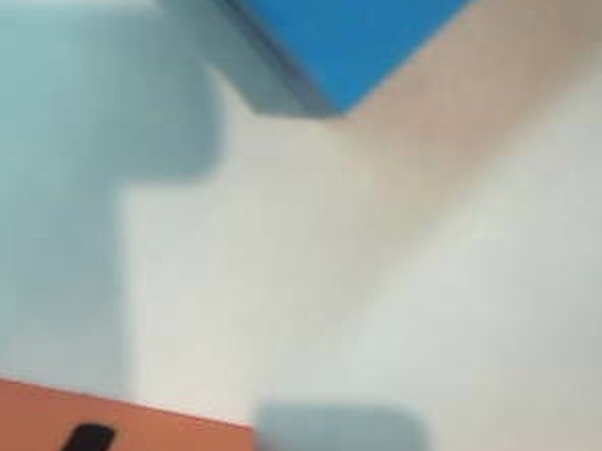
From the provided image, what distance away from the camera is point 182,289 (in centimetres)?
16.0

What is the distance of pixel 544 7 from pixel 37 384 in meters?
0.107

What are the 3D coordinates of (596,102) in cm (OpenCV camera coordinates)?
(4.9, -2.0, 16.1)

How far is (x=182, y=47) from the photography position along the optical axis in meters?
0.157

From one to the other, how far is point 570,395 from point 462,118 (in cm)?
5.2

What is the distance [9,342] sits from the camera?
160 millimetres

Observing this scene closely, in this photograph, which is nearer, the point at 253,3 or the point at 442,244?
the point at 253,3

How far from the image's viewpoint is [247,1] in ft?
0.357

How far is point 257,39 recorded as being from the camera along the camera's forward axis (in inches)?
6.19

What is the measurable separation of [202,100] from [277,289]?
35 mm

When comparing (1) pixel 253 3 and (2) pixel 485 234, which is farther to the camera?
(2) pixel 485 234

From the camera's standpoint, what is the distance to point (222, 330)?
161mm

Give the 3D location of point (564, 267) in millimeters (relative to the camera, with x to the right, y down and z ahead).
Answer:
(45, 7, 163)

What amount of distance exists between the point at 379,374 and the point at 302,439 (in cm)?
1.8

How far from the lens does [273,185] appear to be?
0.160 meters

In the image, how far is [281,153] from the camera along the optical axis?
15.9 cm

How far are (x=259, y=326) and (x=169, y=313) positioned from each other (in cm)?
1.6

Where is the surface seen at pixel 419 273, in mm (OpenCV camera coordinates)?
(21, 8, 162)

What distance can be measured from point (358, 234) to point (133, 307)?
0.136ft

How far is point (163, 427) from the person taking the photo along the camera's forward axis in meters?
0.154

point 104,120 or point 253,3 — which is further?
point 104,120
